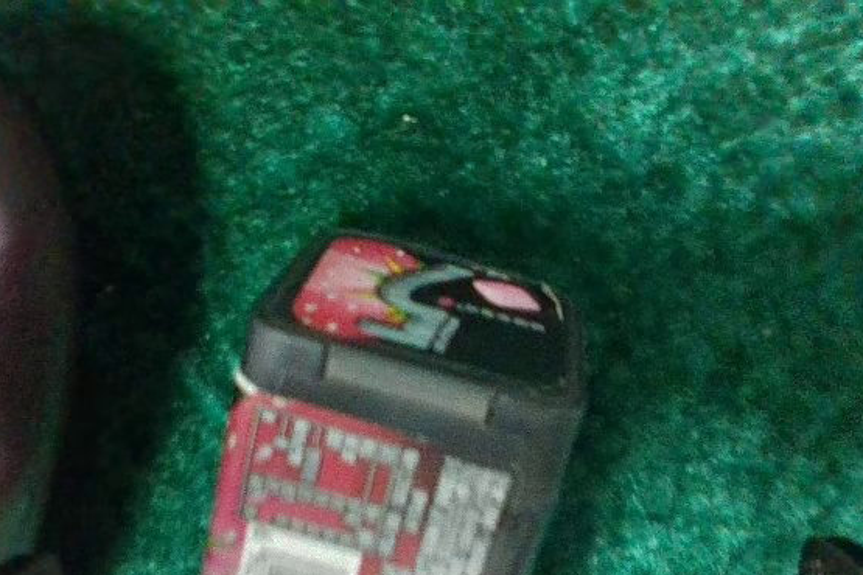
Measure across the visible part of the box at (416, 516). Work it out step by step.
Real size ≈ 4.0 cm
Edges: (219, 480), (540, 540)
Size in pixels = sqrt((540 - 219)^2 + (540 - 480)^2) = 327 px
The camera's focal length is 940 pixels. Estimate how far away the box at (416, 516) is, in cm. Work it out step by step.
Depth = focal length * real size / size in pixels = 940 * 4.0 / 327 = 11.5 cm
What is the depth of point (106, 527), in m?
0.170
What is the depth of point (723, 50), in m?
0.134
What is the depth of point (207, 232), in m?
0.147
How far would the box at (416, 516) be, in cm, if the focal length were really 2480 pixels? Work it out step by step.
Depth = focal length * real size / size in pixels = 2480 * 4.0 / 327 = 30.3 cm
